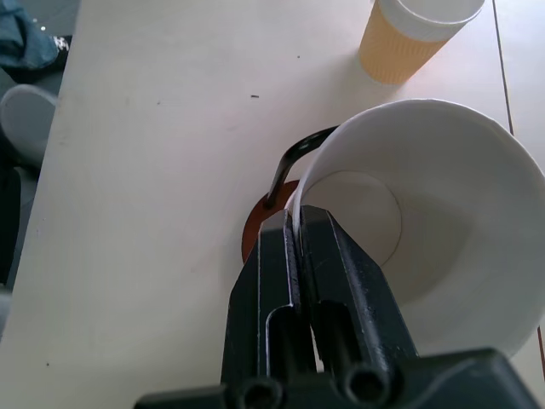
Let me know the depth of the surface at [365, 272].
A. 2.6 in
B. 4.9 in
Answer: A
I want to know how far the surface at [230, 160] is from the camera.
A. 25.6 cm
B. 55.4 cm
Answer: A
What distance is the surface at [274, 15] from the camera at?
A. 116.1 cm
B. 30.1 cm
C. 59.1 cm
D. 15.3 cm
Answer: B
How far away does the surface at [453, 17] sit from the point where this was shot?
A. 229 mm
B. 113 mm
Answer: A
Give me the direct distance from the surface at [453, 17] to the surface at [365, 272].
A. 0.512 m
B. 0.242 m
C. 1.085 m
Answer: B
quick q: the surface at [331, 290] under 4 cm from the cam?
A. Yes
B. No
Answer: B
